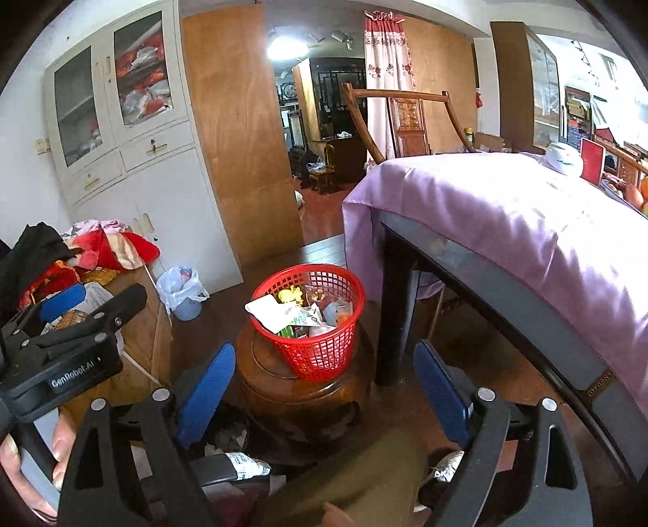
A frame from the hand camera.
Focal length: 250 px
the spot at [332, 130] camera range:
3.5 metres.
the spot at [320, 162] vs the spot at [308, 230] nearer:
The spot at [308, 230].
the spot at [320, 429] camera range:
0.6 metres.
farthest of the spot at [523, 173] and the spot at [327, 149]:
The spot at [327, 149].
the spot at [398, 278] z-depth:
0.5 metres.
